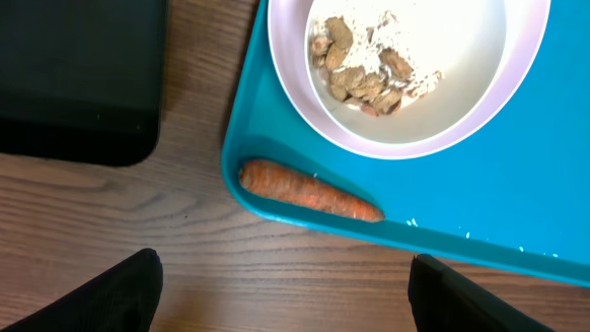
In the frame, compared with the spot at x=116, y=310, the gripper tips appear higher.
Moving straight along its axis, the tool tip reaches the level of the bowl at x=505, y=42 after 130 millimeters.
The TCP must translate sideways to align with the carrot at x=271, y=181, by 11 millimeters left.
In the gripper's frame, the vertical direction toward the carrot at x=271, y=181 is down.
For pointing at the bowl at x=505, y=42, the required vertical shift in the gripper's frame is up.
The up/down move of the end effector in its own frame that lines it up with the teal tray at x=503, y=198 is 93 millimeters down.
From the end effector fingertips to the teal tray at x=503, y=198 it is 272 millimeters.
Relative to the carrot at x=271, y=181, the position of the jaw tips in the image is lower.
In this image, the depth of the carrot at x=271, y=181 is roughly 231 millimeters.
